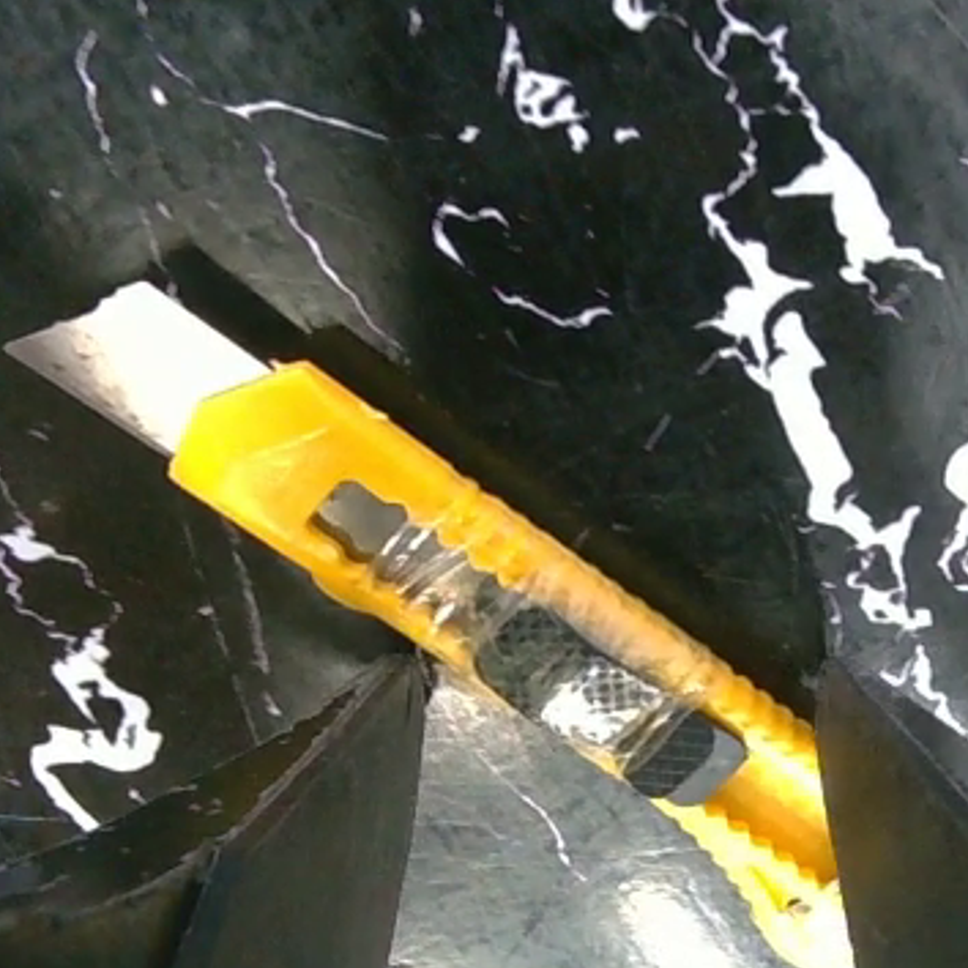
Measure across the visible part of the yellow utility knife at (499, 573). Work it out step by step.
Real size ~ 2.1 cm
Edge pixels: (436, 655), (535, 528)
Size in pixels = sqrt((535 - 436)**2 + (655 - 528)**2) = 161 px
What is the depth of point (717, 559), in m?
0.146
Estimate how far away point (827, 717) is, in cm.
14.1
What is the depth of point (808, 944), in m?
0.166
